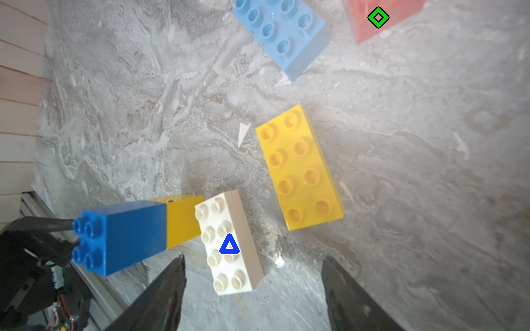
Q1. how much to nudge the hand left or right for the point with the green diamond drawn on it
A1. Around 63 mm to the right.

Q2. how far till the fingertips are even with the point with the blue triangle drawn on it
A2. Close to 31 mm.

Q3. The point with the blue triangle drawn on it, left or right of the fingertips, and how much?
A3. Best guess: 19 mm to the left.

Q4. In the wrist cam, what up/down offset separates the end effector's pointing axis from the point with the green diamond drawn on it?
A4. 108 mm up.

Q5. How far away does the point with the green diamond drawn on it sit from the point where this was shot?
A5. 95 mm from the camera.

